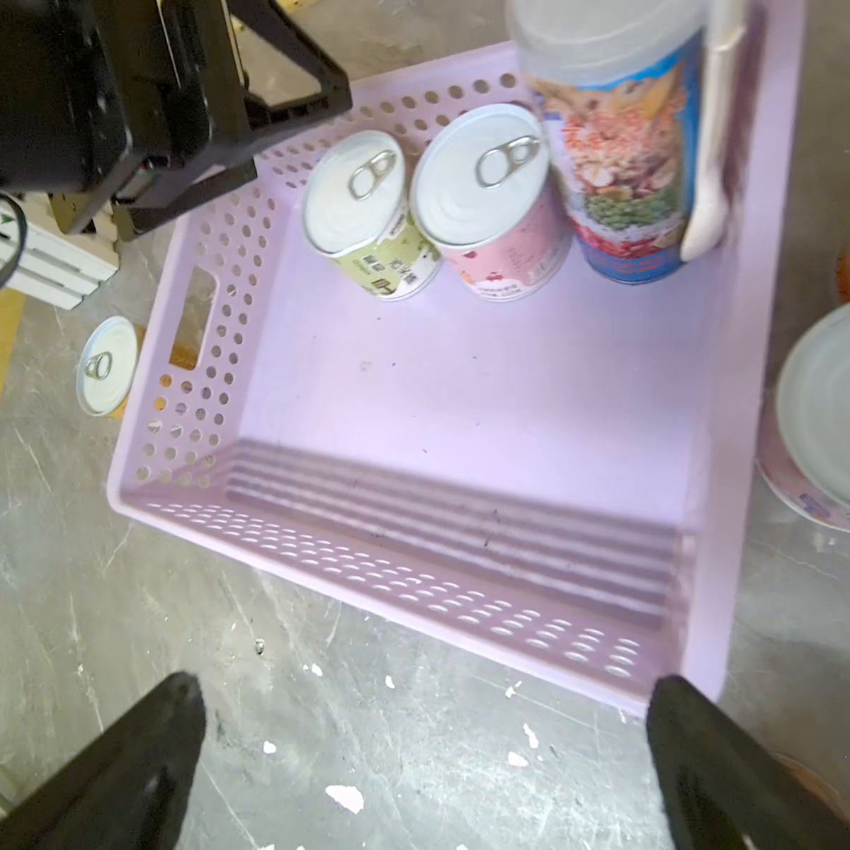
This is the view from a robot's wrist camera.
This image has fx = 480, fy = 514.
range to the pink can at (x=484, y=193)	0.247 metres.
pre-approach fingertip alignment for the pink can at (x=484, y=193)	0.034 metres right / 0.078 metres up.
